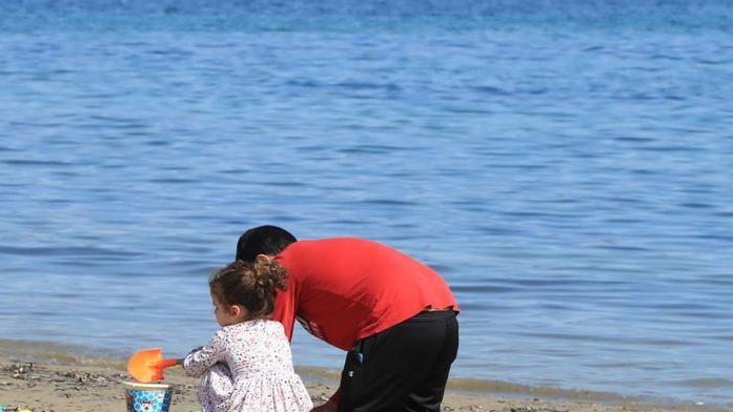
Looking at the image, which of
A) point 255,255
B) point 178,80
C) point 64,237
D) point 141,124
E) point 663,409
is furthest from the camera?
point 178,80

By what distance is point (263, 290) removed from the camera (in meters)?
11.6

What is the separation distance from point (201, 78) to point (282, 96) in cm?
634

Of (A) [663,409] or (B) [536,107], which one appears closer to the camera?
(A) [663,409]

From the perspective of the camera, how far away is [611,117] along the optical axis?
43.6m

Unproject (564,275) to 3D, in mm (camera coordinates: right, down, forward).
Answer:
(1423, 503, 21625)

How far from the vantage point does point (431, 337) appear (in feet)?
38.8

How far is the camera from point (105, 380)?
15593mm

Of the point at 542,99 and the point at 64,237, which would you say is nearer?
the point at 64,237

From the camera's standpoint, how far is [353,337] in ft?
39.4

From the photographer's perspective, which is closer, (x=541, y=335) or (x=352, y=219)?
(x=541, y=335)

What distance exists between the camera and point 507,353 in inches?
691

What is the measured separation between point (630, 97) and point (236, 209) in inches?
896

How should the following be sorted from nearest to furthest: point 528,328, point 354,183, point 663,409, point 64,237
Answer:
point 663,409
point 528,328
point 64,237
point 354,183

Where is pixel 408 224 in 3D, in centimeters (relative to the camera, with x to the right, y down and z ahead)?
(36, 16, 2586)

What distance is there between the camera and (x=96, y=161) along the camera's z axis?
3362 centimetres

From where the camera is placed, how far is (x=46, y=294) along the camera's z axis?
2004 cm

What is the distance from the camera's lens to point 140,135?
1528 inches

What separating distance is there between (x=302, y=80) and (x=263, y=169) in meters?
21.4

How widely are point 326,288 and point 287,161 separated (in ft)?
71.7

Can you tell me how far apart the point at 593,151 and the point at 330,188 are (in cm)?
714

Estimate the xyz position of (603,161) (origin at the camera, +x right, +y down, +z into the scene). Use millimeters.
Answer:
(2711, -512, 34447)

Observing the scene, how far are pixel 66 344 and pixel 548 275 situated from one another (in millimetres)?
4951
